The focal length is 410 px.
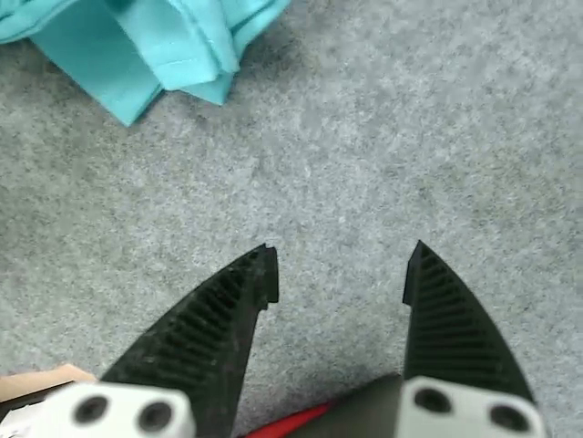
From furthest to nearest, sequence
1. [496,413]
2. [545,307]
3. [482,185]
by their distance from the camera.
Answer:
1. [545,307]
2. [482,185]
3. [496,413]

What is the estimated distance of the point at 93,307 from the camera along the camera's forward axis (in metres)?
0.253

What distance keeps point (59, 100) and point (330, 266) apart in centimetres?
16.6

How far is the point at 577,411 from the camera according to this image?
28.9 cm

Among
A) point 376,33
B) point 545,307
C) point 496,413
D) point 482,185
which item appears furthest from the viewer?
point 545,307

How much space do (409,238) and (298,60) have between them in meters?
0.114

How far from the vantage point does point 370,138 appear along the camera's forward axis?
0.695ft

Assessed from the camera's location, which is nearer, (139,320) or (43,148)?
(43,148)

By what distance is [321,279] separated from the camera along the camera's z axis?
0.244 metres

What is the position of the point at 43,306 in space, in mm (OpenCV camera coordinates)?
(-148, 57, 252)

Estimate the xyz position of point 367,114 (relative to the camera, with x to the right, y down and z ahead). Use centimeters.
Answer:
(4.0, -4.9, 20.7)

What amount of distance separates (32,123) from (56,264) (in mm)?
81

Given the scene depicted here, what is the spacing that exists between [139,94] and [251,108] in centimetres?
5.3

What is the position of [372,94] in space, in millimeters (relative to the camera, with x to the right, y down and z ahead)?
(42, -58, 204)

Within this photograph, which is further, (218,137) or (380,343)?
(380,343)

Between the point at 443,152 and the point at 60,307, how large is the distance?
238 millimetres

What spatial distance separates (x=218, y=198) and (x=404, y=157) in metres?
0.101

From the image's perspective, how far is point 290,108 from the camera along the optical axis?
20.6 centimetres

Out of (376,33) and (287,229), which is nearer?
(376,33)

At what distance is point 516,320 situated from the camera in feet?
0.839

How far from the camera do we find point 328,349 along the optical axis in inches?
10.48

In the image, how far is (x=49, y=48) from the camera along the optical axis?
0.617 ft

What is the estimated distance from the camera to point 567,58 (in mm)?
197
